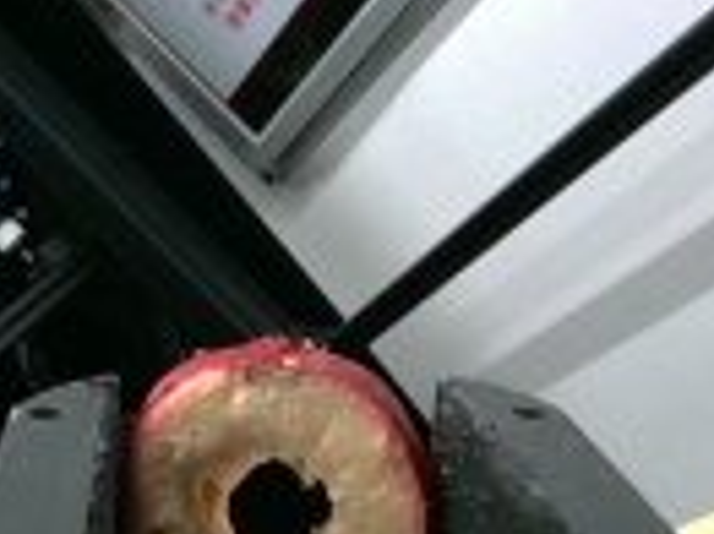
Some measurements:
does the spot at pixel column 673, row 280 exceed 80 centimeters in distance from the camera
yes
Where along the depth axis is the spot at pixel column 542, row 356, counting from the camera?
172 centimeters
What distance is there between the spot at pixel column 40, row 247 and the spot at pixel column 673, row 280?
81 centimeters
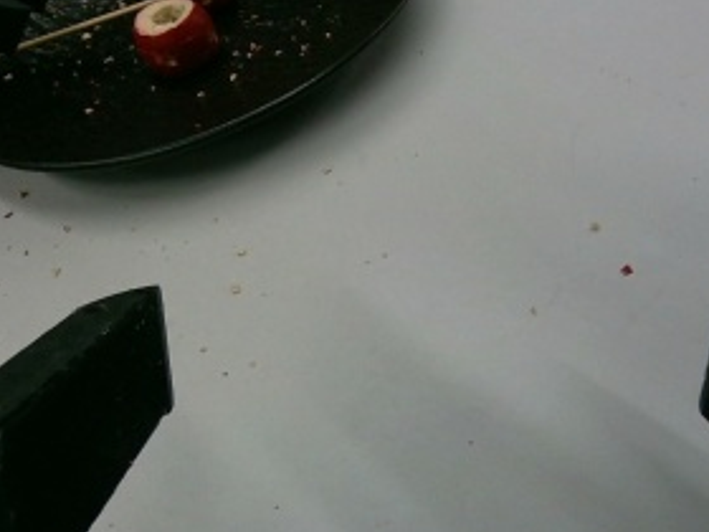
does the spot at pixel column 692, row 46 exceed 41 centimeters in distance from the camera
no
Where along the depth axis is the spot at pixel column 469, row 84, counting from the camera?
19 centimeters
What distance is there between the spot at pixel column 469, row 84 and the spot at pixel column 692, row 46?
8 centimeters
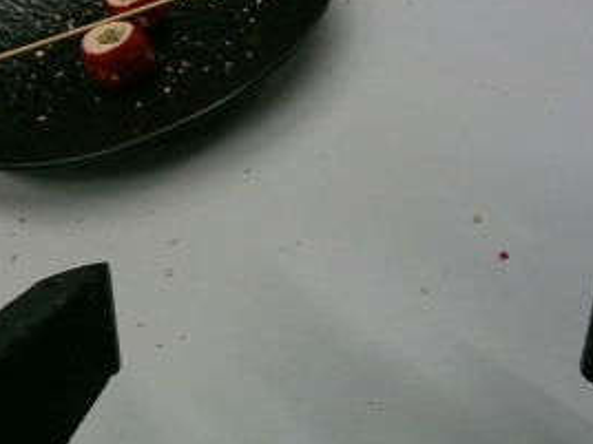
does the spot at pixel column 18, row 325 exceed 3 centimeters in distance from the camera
yes
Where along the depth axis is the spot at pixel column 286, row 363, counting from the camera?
13 centimeters
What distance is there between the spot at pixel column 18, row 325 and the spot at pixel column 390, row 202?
12 centimeters
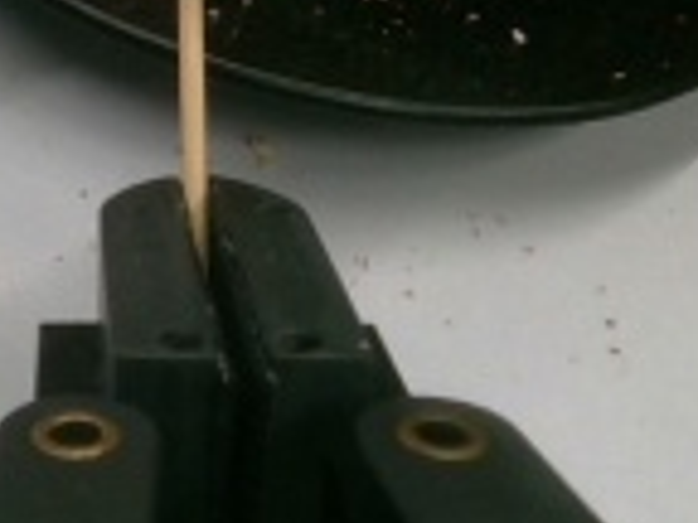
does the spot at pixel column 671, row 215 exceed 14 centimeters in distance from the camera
yes
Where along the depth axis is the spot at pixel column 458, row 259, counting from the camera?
19 centimeters
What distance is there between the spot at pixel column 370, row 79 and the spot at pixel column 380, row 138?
2 centimeters
